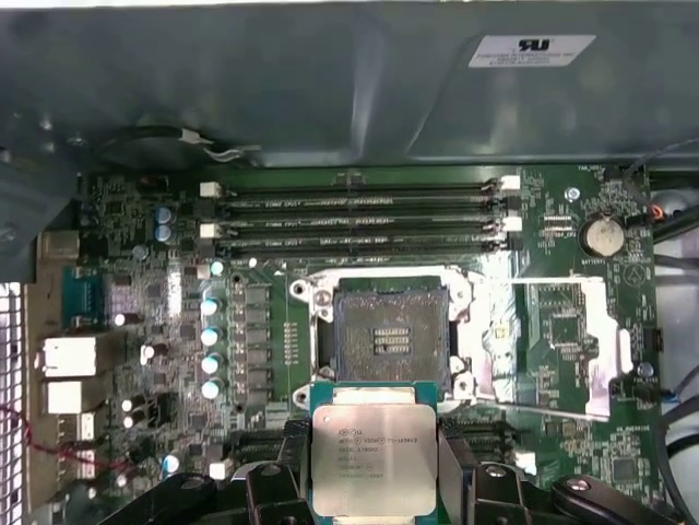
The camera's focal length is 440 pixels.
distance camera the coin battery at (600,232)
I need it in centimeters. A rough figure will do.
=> 22 cm.
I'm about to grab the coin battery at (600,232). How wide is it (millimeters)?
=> 23 mm.
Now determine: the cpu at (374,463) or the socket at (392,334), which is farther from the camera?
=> The socket.
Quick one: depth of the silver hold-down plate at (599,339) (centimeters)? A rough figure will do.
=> 18 cm.
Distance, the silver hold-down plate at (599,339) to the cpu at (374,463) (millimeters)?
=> 111 mm.
